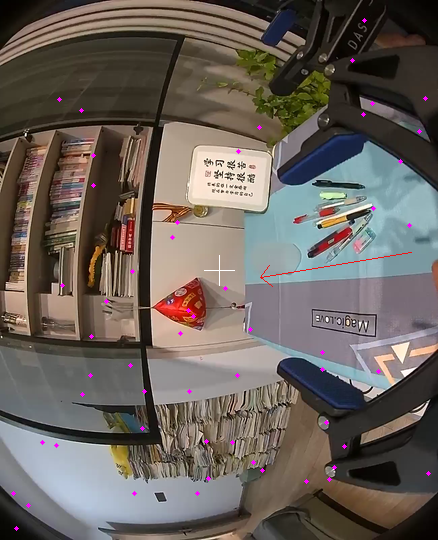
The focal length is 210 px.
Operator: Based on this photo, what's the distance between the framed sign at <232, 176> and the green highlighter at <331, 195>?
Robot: Roughly 31.1 cm.
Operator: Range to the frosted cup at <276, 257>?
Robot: Somewhere near 43.4 cm.
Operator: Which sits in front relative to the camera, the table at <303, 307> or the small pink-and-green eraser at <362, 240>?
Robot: Looks like the small pink-and-green eraser.
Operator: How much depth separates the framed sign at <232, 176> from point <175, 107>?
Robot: My estimate is 22.6 cm.
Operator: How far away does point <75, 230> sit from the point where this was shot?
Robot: It's about 80.0 cm away.
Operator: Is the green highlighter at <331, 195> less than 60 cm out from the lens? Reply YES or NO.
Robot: YES
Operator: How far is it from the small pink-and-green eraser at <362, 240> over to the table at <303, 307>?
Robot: Just about 21.0 cm.
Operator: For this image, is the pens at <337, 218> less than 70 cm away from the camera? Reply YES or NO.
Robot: YES
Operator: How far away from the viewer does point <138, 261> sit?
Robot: About 79.1 cm from the camera.
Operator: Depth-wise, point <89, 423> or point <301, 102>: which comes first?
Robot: Point <89, 423> is in front.
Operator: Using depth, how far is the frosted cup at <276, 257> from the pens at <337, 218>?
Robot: It's about 15.6 cm.
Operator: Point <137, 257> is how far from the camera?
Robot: About 78.7 cm from the camera.
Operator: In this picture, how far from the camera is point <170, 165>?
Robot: Depth: 82.1 cm.
